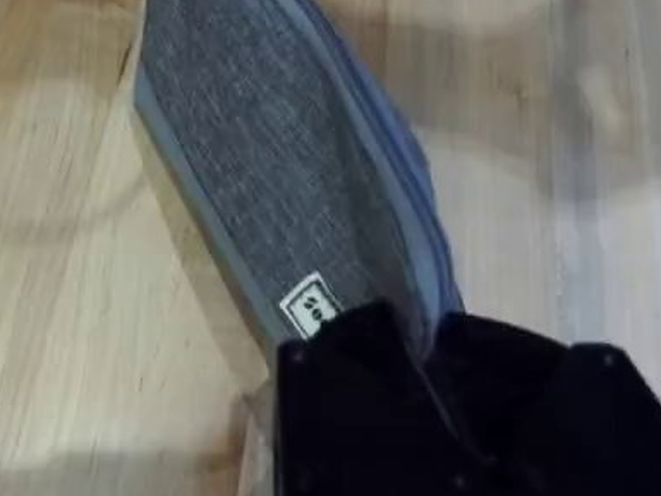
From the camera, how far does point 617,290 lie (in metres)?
0.318

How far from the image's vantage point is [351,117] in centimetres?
20.5

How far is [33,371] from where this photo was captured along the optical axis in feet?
0.821

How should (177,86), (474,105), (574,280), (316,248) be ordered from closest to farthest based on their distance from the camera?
(316,248) < (177,86) < (574,280) < (474,105)

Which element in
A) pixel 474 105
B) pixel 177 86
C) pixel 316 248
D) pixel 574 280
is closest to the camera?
pixel 316 248

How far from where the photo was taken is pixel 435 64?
353 millimetres

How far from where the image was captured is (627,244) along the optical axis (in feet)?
1.080

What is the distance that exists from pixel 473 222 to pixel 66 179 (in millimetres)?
198

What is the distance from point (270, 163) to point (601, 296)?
186mm

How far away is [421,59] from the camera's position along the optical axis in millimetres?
353

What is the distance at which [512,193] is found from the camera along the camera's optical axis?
1.080 feet

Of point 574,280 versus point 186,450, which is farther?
point 574,280

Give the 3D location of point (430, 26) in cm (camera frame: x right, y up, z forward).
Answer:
(5.5, 12.4, 36.3)

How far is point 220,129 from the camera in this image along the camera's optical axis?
22.6cm

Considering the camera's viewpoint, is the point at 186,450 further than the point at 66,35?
No

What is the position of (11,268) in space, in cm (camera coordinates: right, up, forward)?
(-14.2, -0.9, 26.6)

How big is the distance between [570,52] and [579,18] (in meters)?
0.028

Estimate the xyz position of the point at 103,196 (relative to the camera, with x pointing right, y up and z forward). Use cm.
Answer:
(-10.7, 2.5, 28.7)

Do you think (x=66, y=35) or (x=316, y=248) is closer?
(x=316, y=248)

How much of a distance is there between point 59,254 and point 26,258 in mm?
14

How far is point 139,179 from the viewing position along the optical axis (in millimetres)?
294

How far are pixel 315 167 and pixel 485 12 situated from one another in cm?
21.8

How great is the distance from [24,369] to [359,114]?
17.3 centimetres
